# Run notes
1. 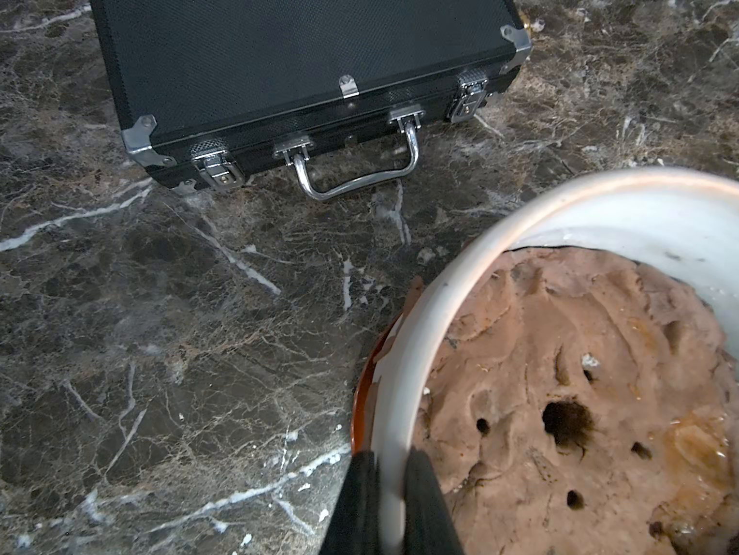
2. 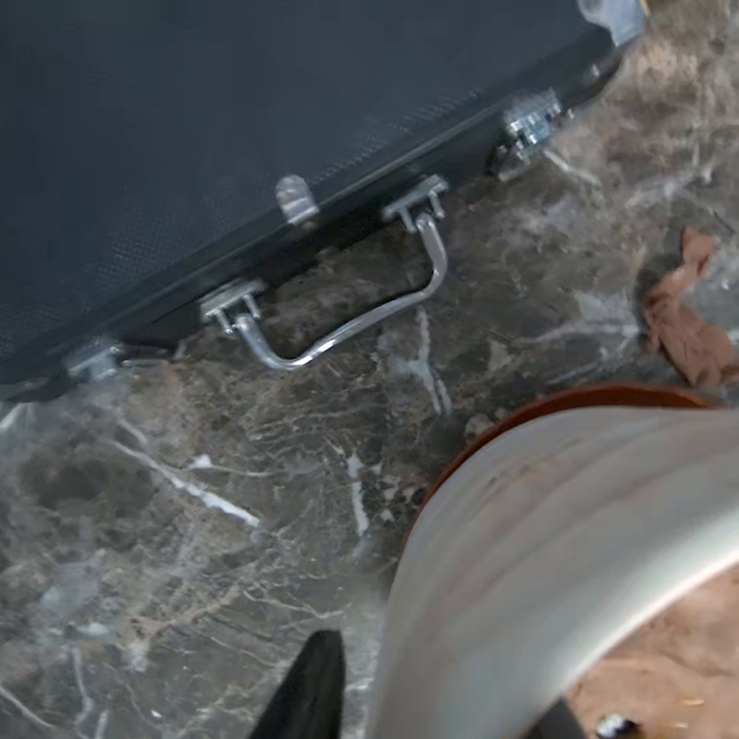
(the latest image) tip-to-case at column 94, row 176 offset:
left by 0.123 meters, up by 0.079 meters, forward by 0.128 meters
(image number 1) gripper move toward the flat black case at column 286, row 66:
left by 0.072 meters, up by 0.111 meters, forward by 0.201 meters
